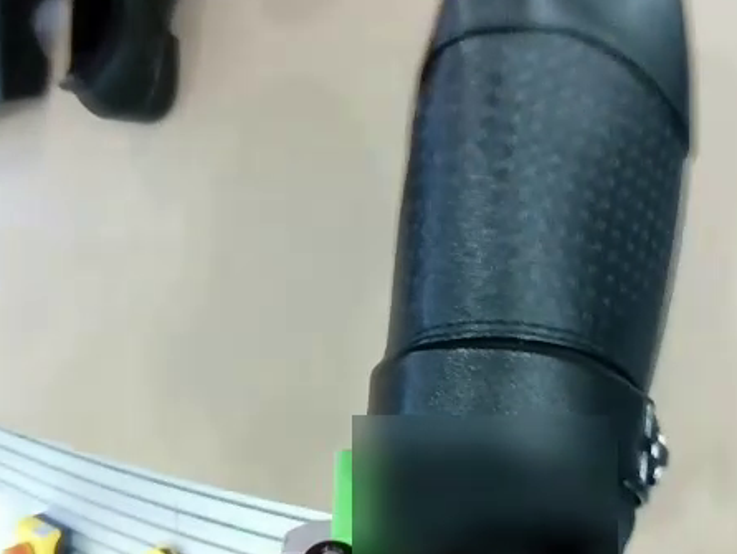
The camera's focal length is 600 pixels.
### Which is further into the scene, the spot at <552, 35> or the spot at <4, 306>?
the spot at <4, 306>

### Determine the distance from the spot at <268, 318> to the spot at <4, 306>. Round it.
approximately 14 inches

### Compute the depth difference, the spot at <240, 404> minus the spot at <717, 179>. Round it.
approximately 5 inches

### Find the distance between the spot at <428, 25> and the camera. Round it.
approximately 15 inches

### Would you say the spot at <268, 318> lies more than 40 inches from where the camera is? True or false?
false

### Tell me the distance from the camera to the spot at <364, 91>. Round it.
approximately 16 inches

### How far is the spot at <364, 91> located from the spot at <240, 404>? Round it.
approximately 10 inches

